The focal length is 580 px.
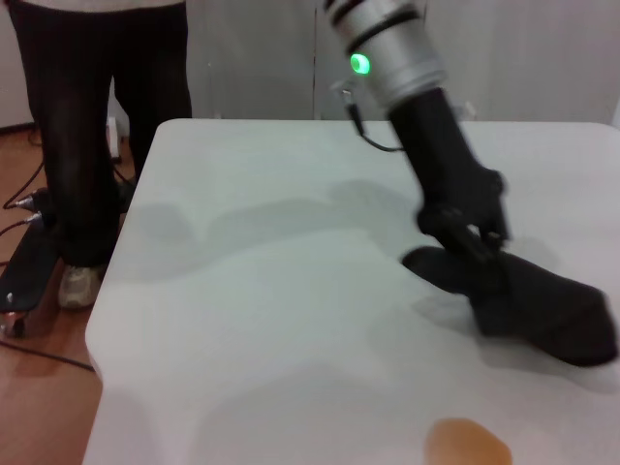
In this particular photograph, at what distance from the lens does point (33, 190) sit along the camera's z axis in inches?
70.32

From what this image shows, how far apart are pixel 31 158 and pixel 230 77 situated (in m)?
0.729

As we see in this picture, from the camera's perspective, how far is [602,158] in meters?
0.675

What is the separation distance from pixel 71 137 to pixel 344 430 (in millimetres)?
1089

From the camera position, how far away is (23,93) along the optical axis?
198.5 centimetres

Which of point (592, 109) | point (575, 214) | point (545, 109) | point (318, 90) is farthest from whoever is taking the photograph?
point (318, 90)

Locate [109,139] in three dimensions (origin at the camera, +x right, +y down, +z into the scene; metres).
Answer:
(-0.639, -0.293, 1.827)

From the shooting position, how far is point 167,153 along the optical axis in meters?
0.639

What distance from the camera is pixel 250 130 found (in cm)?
69.3

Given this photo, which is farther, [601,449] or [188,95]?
[188,95]

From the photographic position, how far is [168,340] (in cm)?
41.5

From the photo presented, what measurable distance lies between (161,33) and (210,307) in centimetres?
95.2

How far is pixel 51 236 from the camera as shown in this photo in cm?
147.8

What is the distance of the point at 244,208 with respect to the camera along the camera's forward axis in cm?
55.9

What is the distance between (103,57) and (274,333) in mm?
962

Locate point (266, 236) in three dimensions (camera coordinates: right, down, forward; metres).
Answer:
(-0.044, 0.002, 0.522)

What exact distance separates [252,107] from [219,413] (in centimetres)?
156.0

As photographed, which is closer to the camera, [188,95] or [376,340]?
[376,340]

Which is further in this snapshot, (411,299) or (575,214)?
(575,214)

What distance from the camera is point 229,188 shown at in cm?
58.7

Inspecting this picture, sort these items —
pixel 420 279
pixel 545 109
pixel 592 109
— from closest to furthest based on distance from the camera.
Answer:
pixel 420 279, pixel 592 109, pixel 545 109

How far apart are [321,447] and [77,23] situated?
103.0 centimetres

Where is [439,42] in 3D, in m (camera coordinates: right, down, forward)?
(0.339, -0.532, 1.632)
